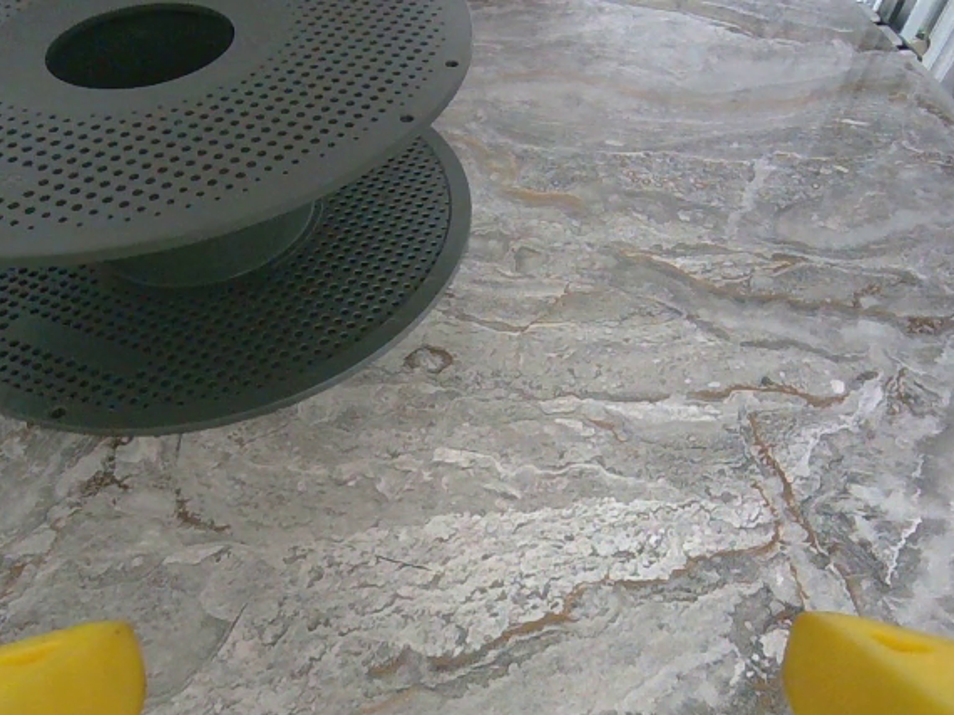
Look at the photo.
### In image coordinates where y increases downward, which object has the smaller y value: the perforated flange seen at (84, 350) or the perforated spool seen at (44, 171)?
the perforated spool

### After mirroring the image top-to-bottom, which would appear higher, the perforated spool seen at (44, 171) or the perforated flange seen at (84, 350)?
the perforated flange

